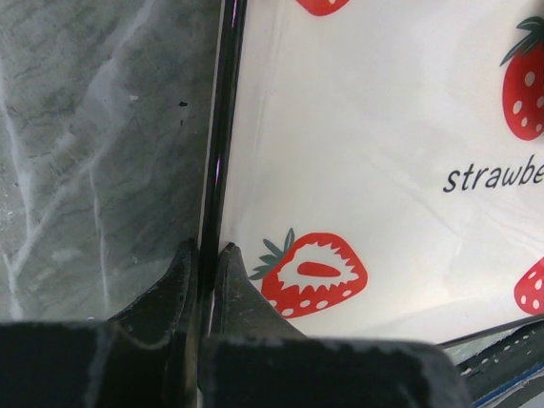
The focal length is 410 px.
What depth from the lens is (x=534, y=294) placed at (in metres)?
0.288

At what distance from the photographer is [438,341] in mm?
264

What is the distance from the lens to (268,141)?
0.474ft

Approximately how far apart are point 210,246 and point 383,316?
12.8 centimetres

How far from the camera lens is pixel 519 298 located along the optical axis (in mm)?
282

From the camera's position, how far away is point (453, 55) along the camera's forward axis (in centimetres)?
16.3

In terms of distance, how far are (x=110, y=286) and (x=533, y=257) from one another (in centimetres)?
24.7

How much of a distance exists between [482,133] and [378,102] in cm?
6.4

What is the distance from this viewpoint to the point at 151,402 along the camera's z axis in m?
0.051

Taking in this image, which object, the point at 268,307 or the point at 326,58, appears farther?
the point at 326,58

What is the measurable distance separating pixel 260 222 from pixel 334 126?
4.5cm

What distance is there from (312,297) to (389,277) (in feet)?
0.147

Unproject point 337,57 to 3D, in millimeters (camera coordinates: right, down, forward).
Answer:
(22, -49, 141)

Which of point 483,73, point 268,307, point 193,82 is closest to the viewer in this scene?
point 268,307

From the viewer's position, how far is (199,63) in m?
0.123

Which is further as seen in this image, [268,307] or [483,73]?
[483,73]

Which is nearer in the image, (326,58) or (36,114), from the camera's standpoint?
(36,114)

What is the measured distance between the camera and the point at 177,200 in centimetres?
14.1

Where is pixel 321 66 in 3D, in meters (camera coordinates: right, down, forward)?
(0.016, -0.046, 0.140)

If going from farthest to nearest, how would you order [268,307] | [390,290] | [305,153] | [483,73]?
[390,290], [483,73], [305,153], [268,307]

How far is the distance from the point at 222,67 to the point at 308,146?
1.80 inches

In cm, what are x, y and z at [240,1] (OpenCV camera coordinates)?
(-0.9, -5.7, 11.4)

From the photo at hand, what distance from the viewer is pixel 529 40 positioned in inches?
6.96
